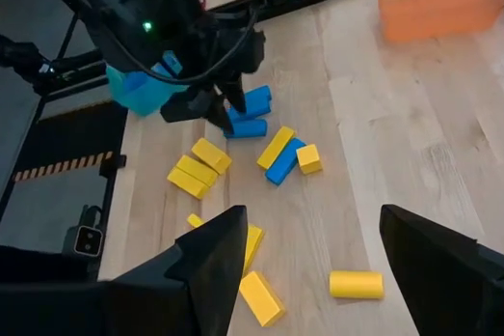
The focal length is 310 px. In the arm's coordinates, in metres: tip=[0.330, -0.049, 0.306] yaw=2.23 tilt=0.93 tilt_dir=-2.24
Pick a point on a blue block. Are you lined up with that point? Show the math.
Blue block: at (281, 167)
Where the gripper would land if lowered straight down: (374, 307)
Gap right in the picture ≈ -0.108 m
Gap up in the picture ≈ 0.192 m
Picture right, in the arm's axes = (cos(yaw), sin(yaw)) = (cos(2.23), sin(2.23)) = (-0.612, 0.790)
Picture up, in the arm's axes = (-sin(yaw), cos(yaw)) = (-0.790, -0.612)
Move = gap right × picture right + gap up × picture up = -0.108 × (-0.612, 0.790) + 0.192 × (-0.790, -0.612) = (-0.086, -0.203) m
Target = tip + move = (0.330, -0.049) + (-0.086, -0.203) = (0.244, -0.252) m
Distance to move = √((-0.086)² + (-0.203)²) = 0.220 m
Lined up (within 0.02 m)? 0.220 ≥ 0.02, so no
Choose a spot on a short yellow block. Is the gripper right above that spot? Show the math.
Short yellow block: at (309, 162)
Where the gripper would land if lowered straight down: (374, 307)
Gap right in the picture ≈ -0.061 m
Gap up in the picture ≈ 0.187 m
Picture right, in the arm's axes = (cos(yaw), sin(yaw)) = (cos(2.23), sin(2.23)) = (-0.612, 0.790)
Picture up, in the arm's axes = (-sin(yaw), cos(yaw)) = (-0.790, -0.612)
Move = gap right × picture right + gap up × picture up = -0.061 × (-0.612, 0.790) + 0.187 × (-0.790, -0.612) = (-0.110, -0.163) m
Target = tip + move = (0.330, -0.049) + (-0.110, -0.163) = (0.220, -0.212) m
Distance to move = √((-0.110)² + (-0.163)²) = 0.197 m
Lined up (within 0.02 m)? 0.197 ≥ 0.02, so no
